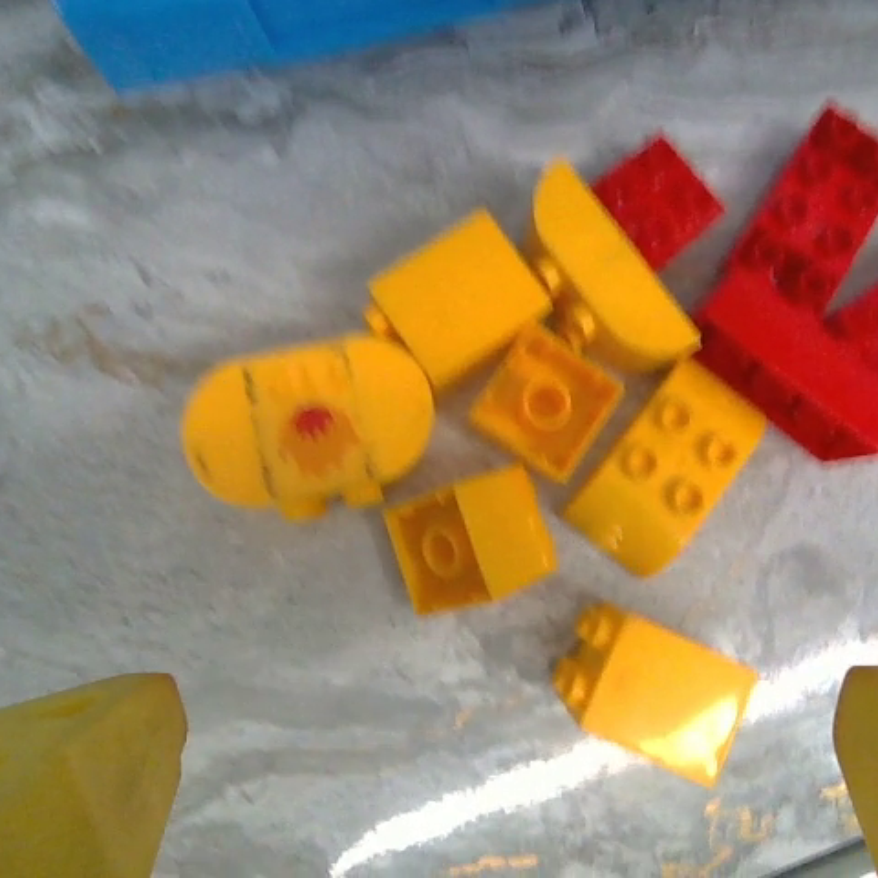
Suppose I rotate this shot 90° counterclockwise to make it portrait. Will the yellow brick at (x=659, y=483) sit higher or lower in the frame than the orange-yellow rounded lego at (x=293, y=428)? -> higher
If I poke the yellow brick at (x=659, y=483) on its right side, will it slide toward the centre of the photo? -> yes
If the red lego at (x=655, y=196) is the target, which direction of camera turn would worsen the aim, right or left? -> left
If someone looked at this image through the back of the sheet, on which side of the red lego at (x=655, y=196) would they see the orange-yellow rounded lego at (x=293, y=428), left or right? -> right
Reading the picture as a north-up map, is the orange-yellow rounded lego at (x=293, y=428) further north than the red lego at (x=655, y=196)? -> no
